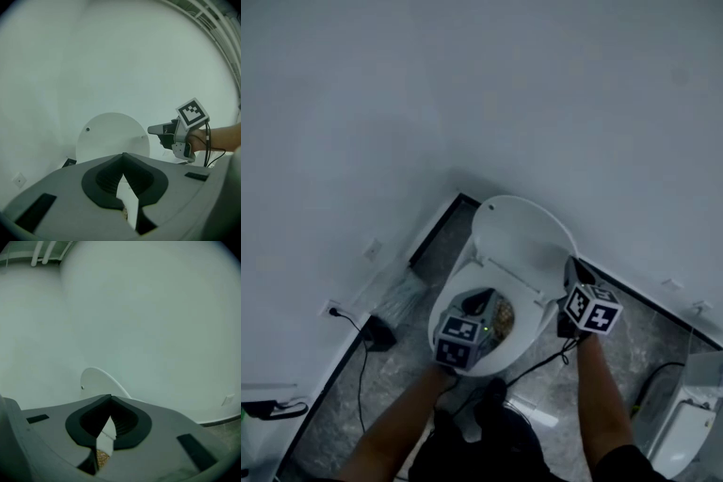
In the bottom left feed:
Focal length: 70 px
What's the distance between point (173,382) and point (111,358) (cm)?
41.0 cm
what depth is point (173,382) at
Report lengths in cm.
32.8 cm
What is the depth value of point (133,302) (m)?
0.278 m
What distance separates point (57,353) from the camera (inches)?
19.7 in
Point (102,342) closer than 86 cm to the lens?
Yes
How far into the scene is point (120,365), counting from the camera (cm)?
47.8 cm
